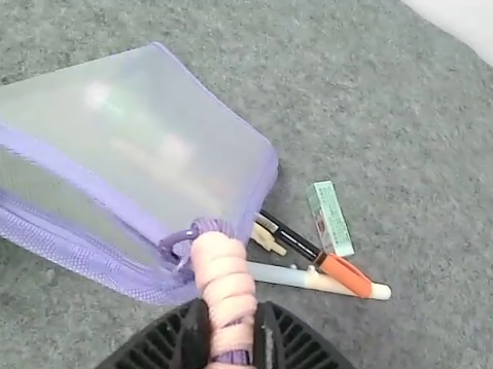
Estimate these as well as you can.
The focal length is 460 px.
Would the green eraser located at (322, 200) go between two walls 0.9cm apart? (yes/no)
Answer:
no
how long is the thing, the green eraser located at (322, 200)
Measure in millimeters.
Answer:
About 58mm, I think.
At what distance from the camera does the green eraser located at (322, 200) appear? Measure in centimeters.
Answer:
Roughly 34.8cm.
